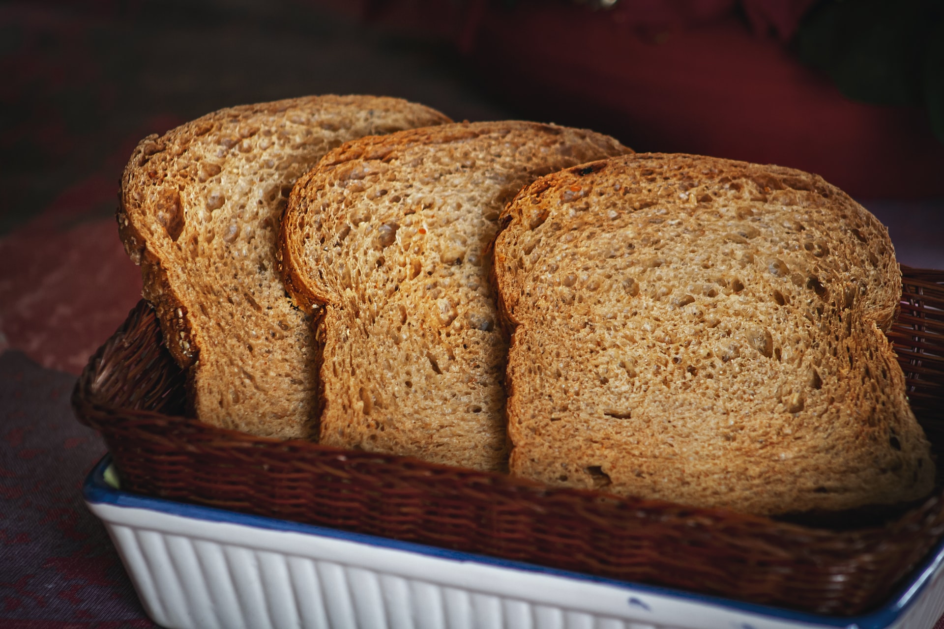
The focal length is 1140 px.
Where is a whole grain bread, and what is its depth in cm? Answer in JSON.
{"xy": [706, 338], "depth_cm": 28.9}
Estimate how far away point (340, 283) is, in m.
0.305
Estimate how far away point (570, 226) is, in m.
0.298
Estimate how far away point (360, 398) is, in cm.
30.1
